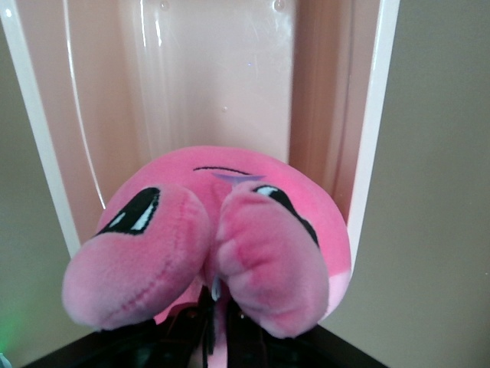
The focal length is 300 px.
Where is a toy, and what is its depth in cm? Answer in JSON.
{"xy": [227, 220], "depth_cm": 10.9}
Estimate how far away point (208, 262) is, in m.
0.114
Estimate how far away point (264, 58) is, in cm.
31.3
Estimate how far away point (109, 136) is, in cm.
28.5
